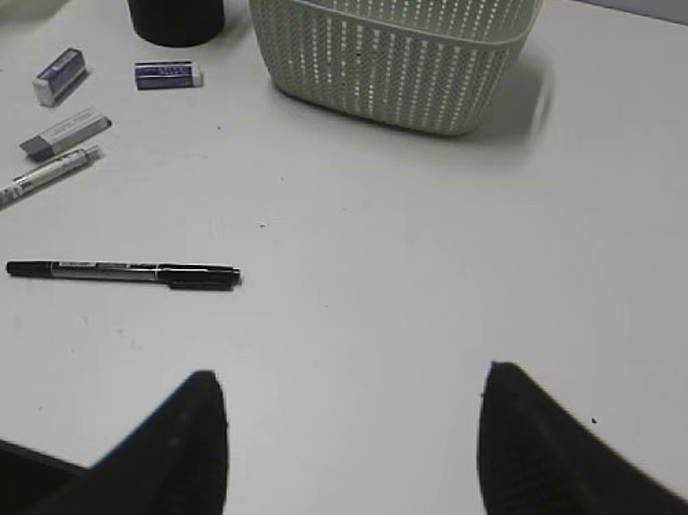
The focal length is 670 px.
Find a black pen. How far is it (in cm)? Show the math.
Pixel: (122, 271)
Endpoints: (7, 272), (240, 279)
Size in pixels = √((240 − 7)² + (279 − 272)²) = 233 px
Actual size ≈ 13.7 cm
Depth = focal length × actual size ÷ size in pixels = 670 × 13.7 ÷ 233 = 39.4 cm
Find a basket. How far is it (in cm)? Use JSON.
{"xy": [387, 44], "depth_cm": 45.0}
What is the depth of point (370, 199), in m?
0.47
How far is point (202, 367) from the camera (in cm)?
37.7
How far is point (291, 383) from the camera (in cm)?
37.5
